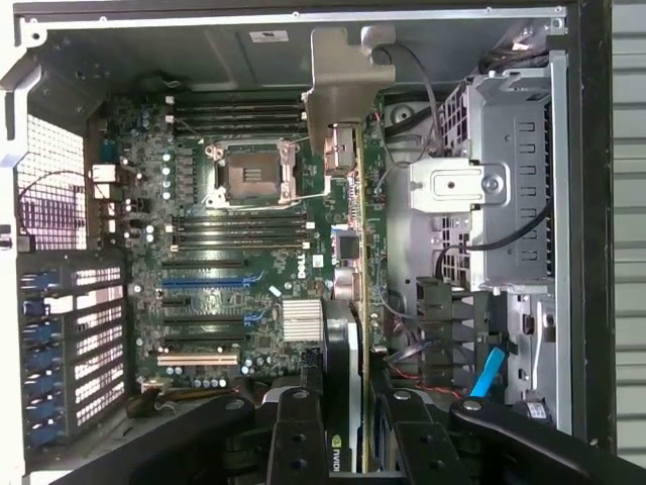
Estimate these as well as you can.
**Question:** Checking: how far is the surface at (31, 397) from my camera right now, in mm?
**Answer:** The depth is 309 mm.

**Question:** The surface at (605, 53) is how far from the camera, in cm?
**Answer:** Depth: 28.2 cm.

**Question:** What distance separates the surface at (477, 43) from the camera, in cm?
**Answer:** 33.5 cm.

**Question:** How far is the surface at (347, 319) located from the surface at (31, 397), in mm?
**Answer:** approx 305 mm

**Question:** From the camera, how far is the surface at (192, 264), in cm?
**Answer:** Approximately 43.0 cm.

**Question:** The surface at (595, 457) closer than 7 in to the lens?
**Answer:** yep

